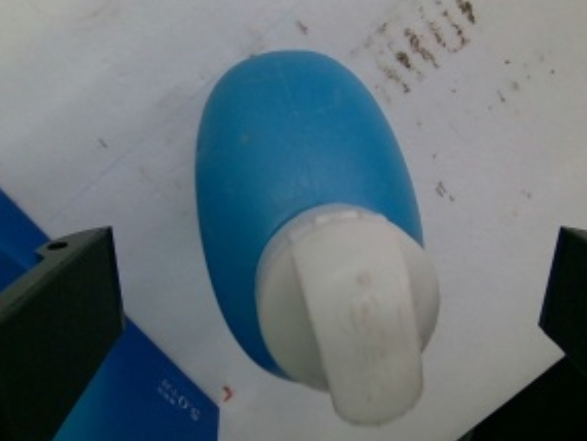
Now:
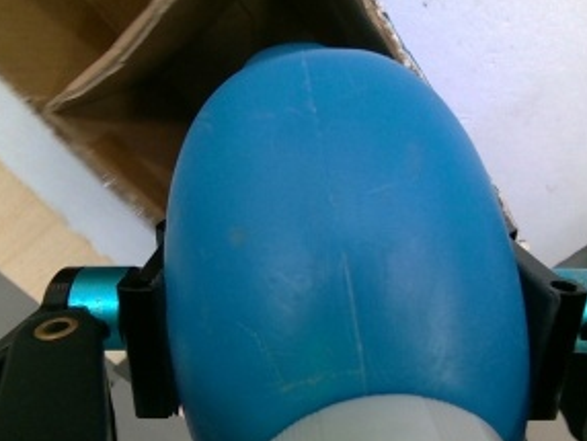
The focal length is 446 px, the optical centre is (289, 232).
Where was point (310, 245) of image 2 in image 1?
moved
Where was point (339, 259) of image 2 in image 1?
moved
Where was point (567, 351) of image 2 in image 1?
moved
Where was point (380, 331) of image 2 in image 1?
moved
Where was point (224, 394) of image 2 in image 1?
moved
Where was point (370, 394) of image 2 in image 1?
moved
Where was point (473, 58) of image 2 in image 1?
hidden
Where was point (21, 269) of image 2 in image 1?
out of view
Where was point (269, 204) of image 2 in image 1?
moved
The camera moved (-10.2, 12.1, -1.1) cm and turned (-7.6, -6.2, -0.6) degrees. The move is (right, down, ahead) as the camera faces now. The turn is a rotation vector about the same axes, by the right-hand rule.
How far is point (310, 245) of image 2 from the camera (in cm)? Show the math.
Same point in image 1: it moved, so can't triangulate
Estimated depth ≈ 6.8 cm
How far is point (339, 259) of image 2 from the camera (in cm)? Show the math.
Same point in image 1: it moved, so can't triangulate
Estimated depth ≈ 6.7 cm
